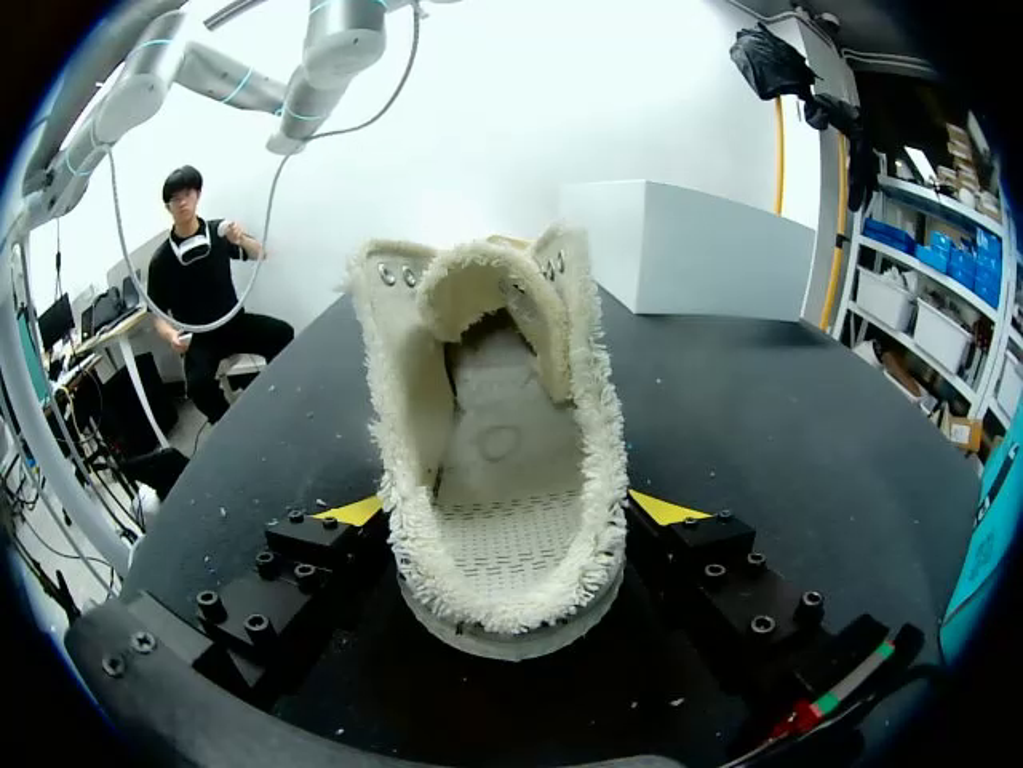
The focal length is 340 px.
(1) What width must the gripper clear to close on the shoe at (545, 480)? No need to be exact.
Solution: 7 cm
